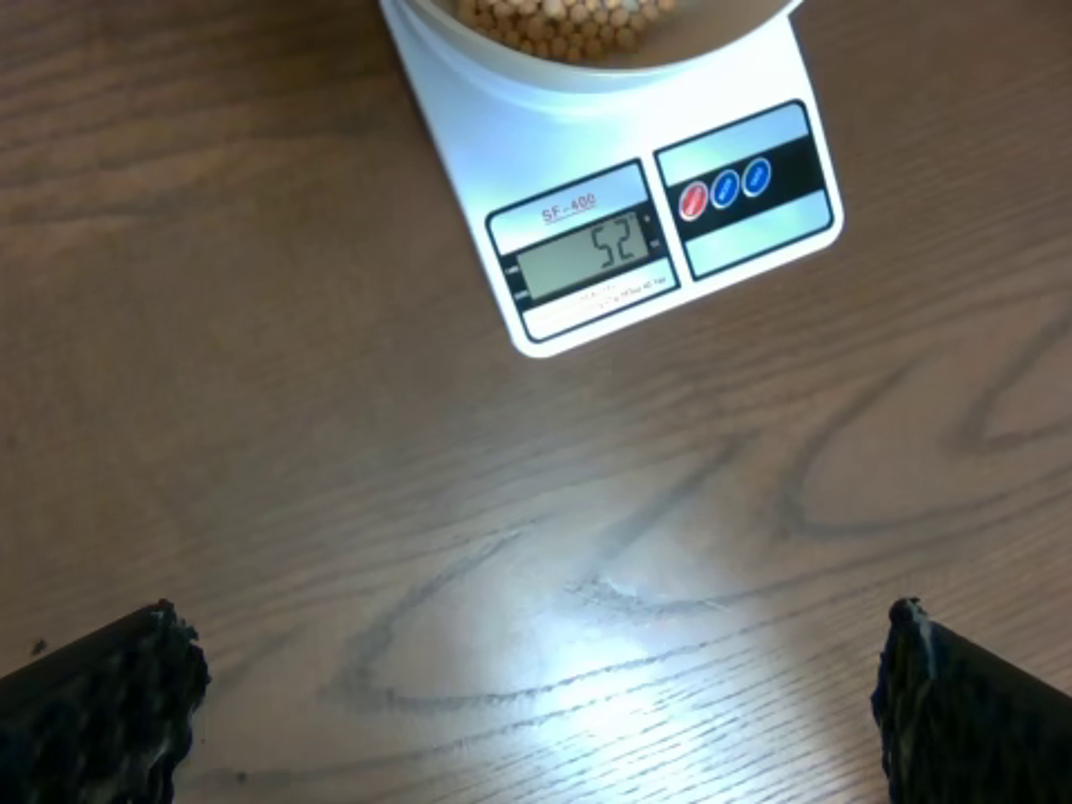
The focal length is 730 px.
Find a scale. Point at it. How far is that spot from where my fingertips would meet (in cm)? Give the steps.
Where the fingertips would meet: at (540, 658), depth ≈ 9.5 cm
Scale: at (646, 190), depth ≈ 29.1 cm
Ahead = object depth - fingertip depth = 29.1 - 9.5 = 19.6 cm
Right of the fingertips ≈ 4.0 cm
Down from the fingertips ≈ -11.8 cm
Distance = √(ahead² + right² + down²) = √(19.6² + 4.0² + (-11.8)²) = 23.2 cm
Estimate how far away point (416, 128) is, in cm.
29.7
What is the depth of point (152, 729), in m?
0.088
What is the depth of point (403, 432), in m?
0.307
